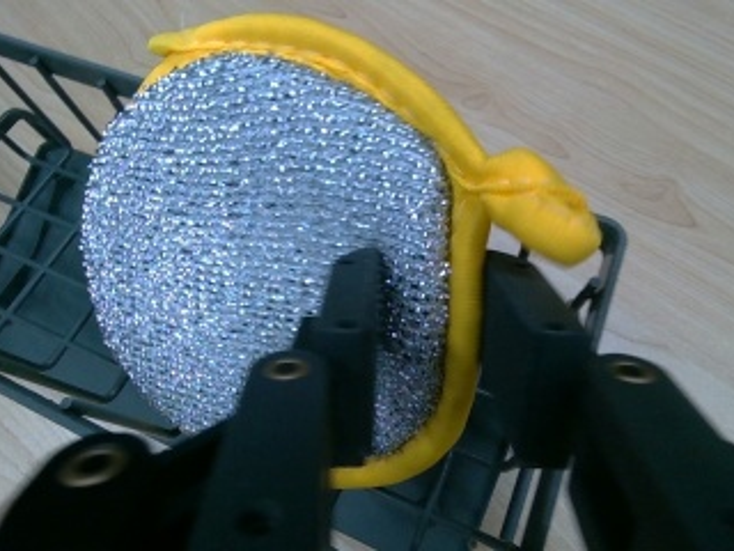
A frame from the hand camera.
checking depth order, the spot at pixel (521,53) or the scrubber at (251,207) nearer the camera? the scrubber at (251,207)
Measured from the camera, is the spot at pixel (411,414) farther than the spot at pixel (565,244)? yes
i need the depth for the spot at pixel (308,262)
Round it. 11 cm
Please report the distance between the lens and the spot at pixel (604,168). Round it. 24 cm
Is the spot at pixel (290,143) or is the spot at pixel (528,366) the farther one from the camera? the spot at pixel (290,143)
Using depth, how far is the spot at pixel (521,53) from the scrubber at (251,207)? Round it. 23 cm
What's the length of the vector from the spot at pixel (308,262) to the spot at pixel (411,414)? Round it. 4 cm
